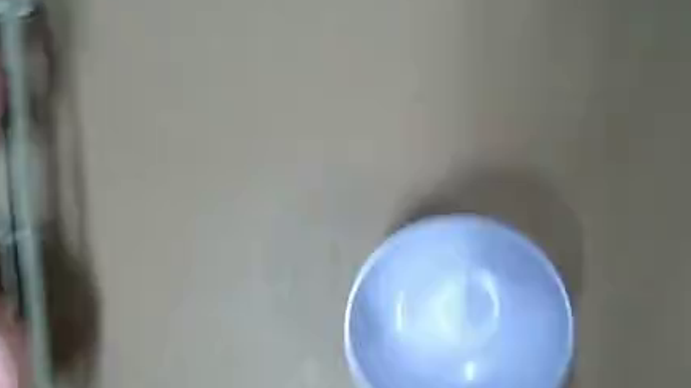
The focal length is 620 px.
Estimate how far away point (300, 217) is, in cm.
42.2
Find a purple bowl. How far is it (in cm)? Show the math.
Position in the image: (460, 326)
Endpoints: (344, 329), (573, 329)
Span in pixels = 573 - 344 = 229 px
Actual span ~ 14.2 cm
Depth = focal length * actual span / span in pixels = 620 * 14.2 / 229 = 38.4 cm
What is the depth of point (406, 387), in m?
0.418
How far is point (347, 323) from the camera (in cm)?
38.9
